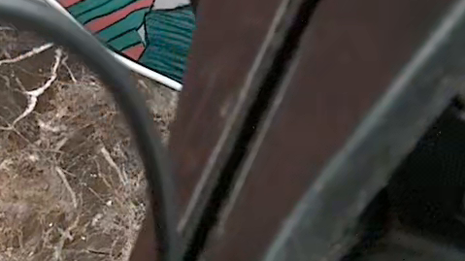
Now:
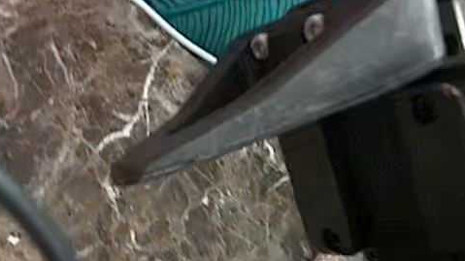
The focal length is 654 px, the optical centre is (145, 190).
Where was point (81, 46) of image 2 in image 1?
[129, 143]
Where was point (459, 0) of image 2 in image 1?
moved
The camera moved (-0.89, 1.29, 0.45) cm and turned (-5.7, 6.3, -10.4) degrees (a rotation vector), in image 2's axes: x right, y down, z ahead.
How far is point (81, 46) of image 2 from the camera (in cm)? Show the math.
Match in image 1: (129, 143)
Lens distortion: small, but non-square pixels can throw off triangulation
Estimated depth ≈ 57.1 cm
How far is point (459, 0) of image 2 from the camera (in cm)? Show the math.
Match in image 1: it moved, so can't triangulate
Estimated depth ≈ 15.1 cm
